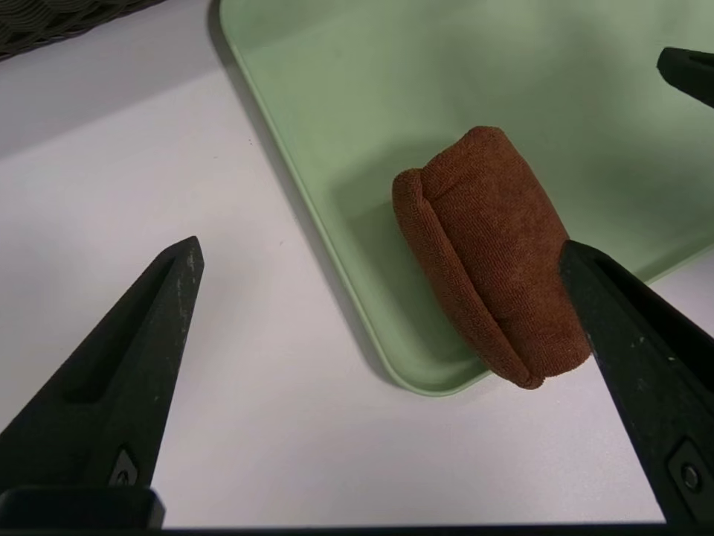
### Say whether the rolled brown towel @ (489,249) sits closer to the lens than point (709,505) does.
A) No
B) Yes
A

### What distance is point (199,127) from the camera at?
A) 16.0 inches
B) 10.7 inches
B

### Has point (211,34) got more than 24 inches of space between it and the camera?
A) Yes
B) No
B

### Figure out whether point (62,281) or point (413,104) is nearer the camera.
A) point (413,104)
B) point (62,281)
B

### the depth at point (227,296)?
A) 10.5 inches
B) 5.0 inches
A

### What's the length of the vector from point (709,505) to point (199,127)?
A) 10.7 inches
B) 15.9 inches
A

